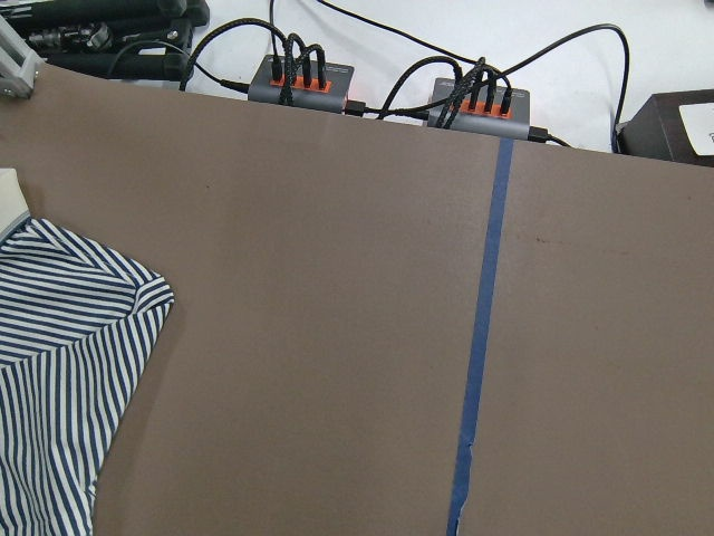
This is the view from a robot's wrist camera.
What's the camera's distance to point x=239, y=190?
It's roughly 387 mm from the lens.
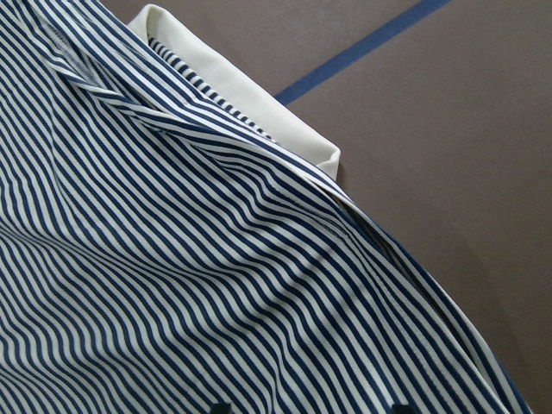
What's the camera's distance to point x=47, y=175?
It's roughly 263 mm from the lens.
